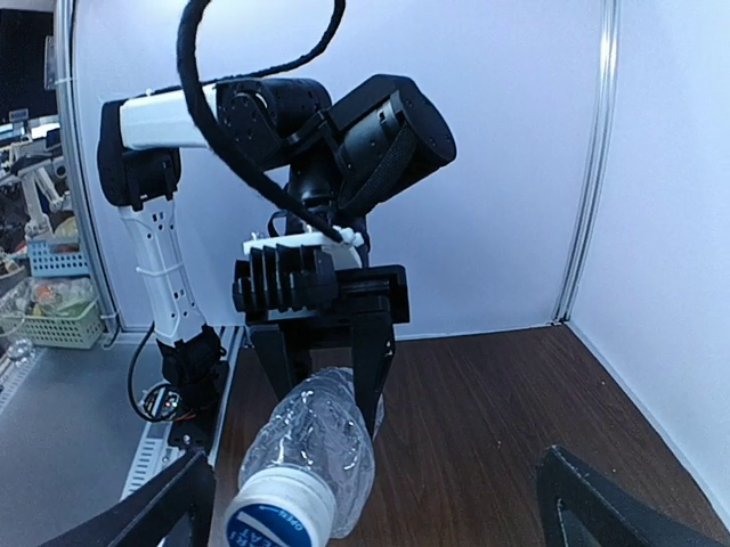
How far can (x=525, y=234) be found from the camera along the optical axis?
29.24 inches

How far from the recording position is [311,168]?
9.80 inches

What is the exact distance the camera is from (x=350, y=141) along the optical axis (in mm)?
219

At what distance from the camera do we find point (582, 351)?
69.6 centimetres

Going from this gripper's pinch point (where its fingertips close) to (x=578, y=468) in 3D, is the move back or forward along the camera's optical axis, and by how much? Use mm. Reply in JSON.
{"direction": "back", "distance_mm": 18}

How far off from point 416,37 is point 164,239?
1.616 feet

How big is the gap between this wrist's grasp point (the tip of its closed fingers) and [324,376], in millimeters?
103

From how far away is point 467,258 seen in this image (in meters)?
0.74

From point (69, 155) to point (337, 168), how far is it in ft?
1.99

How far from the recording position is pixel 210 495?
3.53 inches

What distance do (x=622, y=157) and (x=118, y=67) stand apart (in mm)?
926

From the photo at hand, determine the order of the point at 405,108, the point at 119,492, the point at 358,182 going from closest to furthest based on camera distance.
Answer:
the point at 405,108 < the point at 358,182 < the point at 119,492

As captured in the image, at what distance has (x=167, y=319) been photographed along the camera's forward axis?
17.43 inches

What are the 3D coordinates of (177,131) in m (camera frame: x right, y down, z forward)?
(-0.178, -0.128, 0.310)

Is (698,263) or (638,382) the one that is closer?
(698,263)

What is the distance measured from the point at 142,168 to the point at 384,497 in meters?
0.49

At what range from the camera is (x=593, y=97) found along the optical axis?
0.63m

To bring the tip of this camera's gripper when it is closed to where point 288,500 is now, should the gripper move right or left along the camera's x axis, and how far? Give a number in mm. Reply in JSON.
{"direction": "left", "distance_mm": 24}

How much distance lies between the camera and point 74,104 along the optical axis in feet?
1.62

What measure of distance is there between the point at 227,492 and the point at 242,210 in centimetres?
46.5

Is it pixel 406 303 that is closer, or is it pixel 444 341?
pixel 406 303

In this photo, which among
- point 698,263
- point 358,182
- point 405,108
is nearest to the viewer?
point 405,108

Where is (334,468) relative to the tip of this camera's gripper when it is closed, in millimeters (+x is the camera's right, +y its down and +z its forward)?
(-14, 15, 32)

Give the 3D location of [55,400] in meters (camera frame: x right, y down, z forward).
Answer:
(-0.574, 0.235, 0.513)

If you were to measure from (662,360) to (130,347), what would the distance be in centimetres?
100.6

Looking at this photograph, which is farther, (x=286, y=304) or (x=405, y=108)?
(x=405, y=108)

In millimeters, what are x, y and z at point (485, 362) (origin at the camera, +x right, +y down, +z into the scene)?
(210, 169, 677)
